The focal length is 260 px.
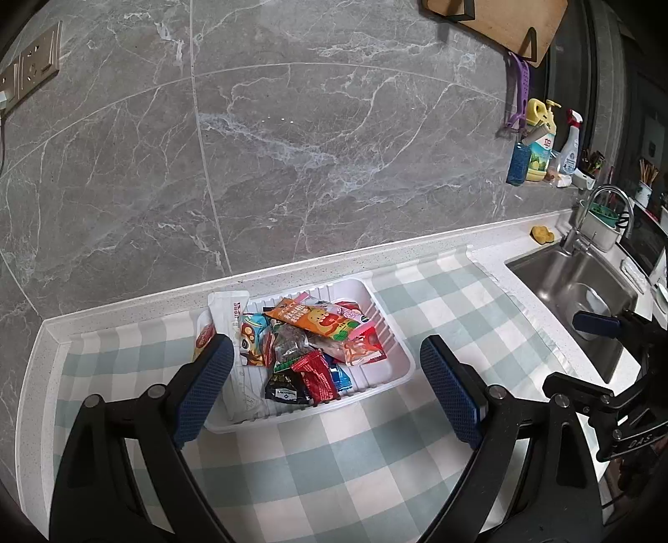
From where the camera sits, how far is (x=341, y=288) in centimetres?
42.5

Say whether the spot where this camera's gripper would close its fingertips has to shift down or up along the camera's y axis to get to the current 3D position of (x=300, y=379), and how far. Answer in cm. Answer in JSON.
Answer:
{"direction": "down", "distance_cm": 9.9}

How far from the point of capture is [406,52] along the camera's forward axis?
0.25 meters

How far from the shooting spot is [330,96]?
10.74 inches

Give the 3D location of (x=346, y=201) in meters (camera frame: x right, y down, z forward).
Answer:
(0.029, -0.102, 0.381)

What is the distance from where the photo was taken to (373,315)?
1.258ft

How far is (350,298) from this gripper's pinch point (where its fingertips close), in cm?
30.0

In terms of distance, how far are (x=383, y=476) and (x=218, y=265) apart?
367 mm

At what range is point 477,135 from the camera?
1.234 feet

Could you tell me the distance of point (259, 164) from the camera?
302mm

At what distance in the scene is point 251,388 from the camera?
30.4 centimetres

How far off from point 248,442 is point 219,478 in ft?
0.21

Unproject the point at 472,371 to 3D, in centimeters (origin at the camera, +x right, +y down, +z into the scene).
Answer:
(5.5, 3.9, 8.1)

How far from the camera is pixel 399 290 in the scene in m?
0.45

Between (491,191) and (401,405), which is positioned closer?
(401,405)

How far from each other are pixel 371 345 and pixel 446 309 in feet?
0.65

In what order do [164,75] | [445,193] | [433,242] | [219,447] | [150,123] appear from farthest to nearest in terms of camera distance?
[433,242] → [445,193] → [219,447] → [150,123] → [164,75]

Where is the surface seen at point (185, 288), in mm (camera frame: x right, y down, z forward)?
(-226, 32, 368)

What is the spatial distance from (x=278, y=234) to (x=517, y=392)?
44.0 centimetres

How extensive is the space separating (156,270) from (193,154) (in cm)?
18.8

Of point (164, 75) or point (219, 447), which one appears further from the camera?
point (219, 447)

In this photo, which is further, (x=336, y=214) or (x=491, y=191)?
(x=491, y=191)

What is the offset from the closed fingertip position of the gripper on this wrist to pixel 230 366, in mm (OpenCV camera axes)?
(-45, 12, -21)

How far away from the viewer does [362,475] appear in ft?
0.72

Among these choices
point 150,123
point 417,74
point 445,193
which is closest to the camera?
point 150,123

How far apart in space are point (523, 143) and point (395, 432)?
663 millimetres

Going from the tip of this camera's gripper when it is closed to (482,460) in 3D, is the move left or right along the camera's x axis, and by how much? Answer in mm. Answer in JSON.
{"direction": "right", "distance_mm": 39}
